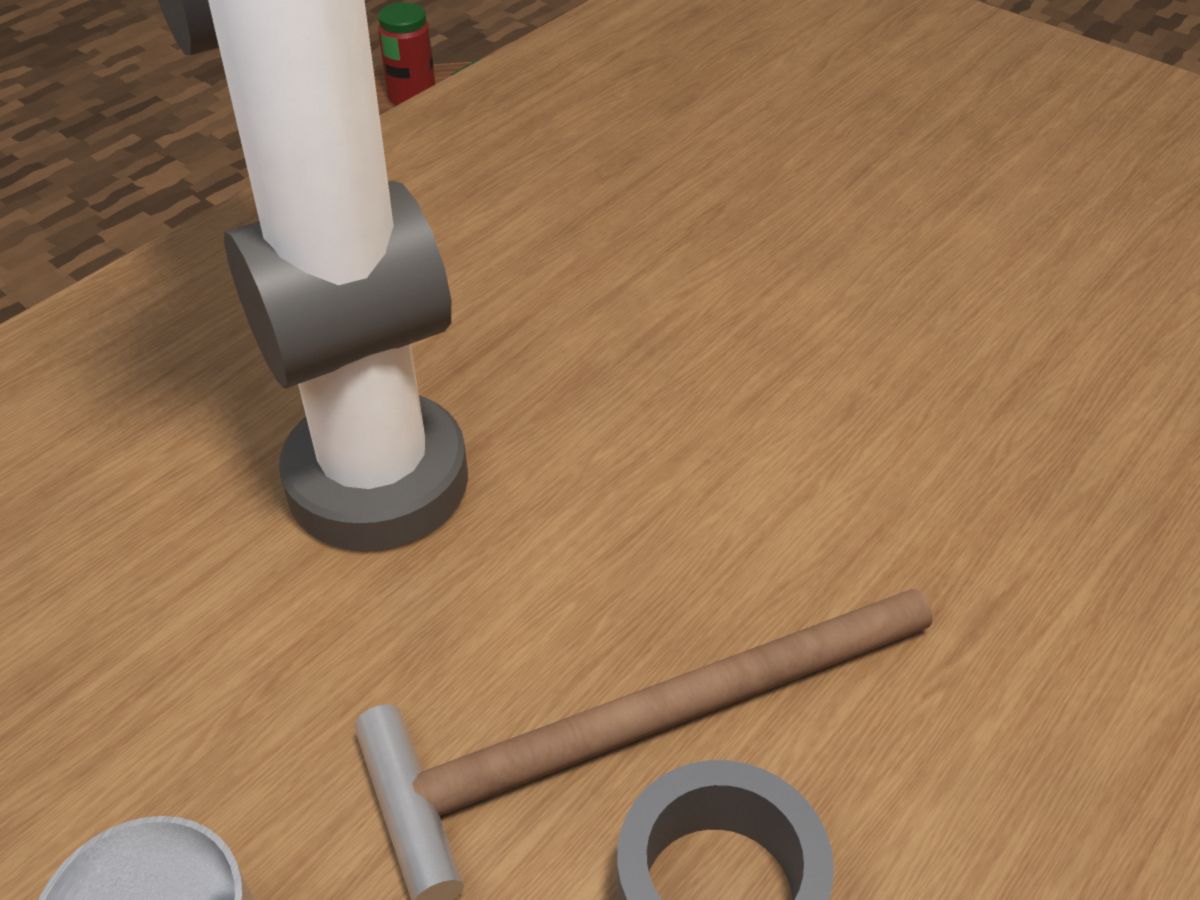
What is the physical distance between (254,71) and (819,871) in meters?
0.46

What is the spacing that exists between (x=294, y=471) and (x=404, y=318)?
0.531 ft

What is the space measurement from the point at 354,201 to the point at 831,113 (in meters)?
0.66

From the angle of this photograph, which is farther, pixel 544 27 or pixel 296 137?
pixel 544 27

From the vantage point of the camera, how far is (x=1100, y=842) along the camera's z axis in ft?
2.13

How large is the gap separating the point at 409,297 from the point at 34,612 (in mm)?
314

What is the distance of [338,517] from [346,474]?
0.091 ft

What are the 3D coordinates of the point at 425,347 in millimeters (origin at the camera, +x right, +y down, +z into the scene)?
(-131, -77, 923)

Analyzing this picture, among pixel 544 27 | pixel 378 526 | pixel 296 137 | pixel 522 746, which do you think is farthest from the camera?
pixel 544 27

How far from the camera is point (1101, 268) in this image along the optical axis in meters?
0.99

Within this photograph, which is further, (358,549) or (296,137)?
(358,549)

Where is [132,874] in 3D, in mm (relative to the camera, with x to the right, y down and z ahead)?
(-223, 203, 585)

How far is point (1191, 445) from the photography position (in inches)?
33.45

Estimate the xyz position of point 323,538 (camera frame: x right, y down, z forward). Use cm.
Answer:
(-17.7, 5.7, 78.4)

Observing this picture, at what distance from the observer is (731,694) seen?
69.1cm

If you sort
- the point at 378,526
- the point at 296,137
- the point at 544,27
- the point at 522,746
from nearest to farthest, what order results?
the point at 296,137, the point at 522,746, the point at 378,526, the point at 544,27

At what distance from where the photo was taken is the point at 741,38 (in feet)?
4.10

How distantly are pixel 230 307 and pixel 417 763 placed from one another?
1.476ft

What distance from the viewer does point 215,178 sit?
273.2cm

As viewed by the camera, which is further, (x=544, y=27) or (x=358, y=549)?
(x=544, y=27)

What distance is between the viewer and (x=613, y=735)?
2.201 feet

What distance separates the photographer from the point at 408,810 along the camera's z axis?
634 mm

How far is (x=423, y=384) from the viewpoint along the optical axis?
89.5 cm
